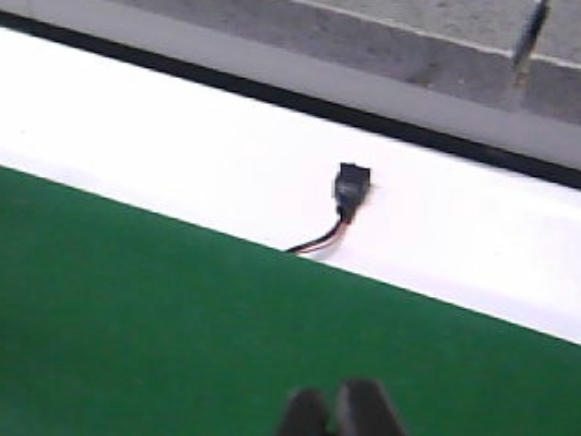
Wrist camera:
Query: Guess how far the point at (x=97, y=368) is from the lens. I need it in centimetres. Leave out the unit.
Result: 39.9
Query: Quick check: how far is the point at (x=402, y=109) from the point at (x=97, y=368), in centimetres? Leave out the unit.
Result: 27.9
Query: The point at (x=407, y=327) is how far from the point at (x=148, y=279), in centimetres? Leave out the unit.
Result: 12.3
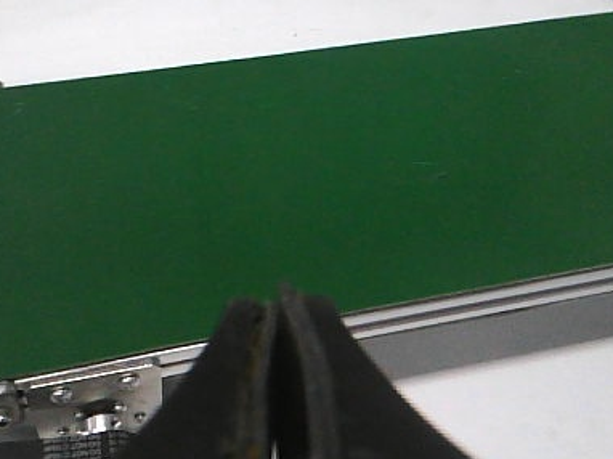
Query: Guess how far the point at (x=387, y=71) is from the lens. I need it in centimetres. Leave out the unit.
Result: 38.9
Query: Quick check: how far is the point at (x=98, y=140) from the point at (x=387, y=71), in centimetres? Leave out the unit.
Result: 14.5
Query: The point at (x=267, y=430) is how far from the point at (x=124, y=172), in centimetres? Leave out the unit.
Result: 26.6
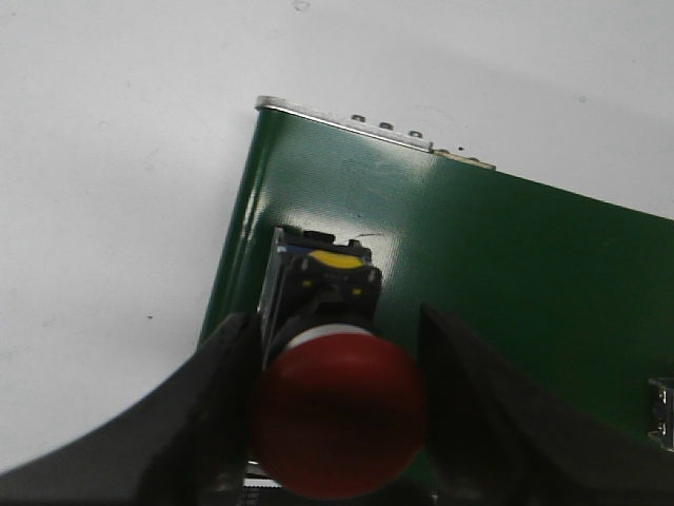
Query: Guess how far the point at (x=84, y=391) is from the lens. I need it in centimetres. Leave out the unit.
Result: 28.2
Query: Quick check: how far is the point at (x=302, y=264) from the point at (x=521, y=337), in centimetres? Leave out the unit.
Result: 14.9
Query: The point at (x=551, y=338) is how far from the point at (x=439, y=213), in centimetres? Leave out the unit.
Result: 8.0
